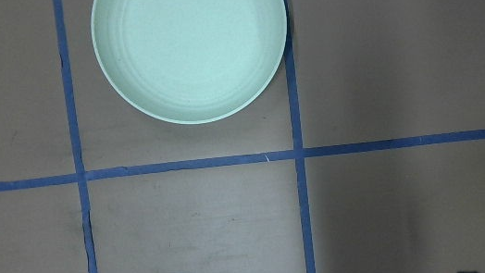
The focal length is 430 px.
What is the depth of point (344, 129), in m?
0.458
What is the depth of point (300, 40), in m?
0.454
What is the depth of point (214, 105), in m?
0.452
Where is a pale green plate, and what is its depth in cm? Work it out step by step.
Position in the image: (188, 19)
Endpoints: (92, 24), (286, 24)
Size in pixels = 286 - 92 = 194 px
True size: about 19.9 cm
Depth = focal length * true size / size in pixels = 430 * 19.9 / 194 = 44.1 cm
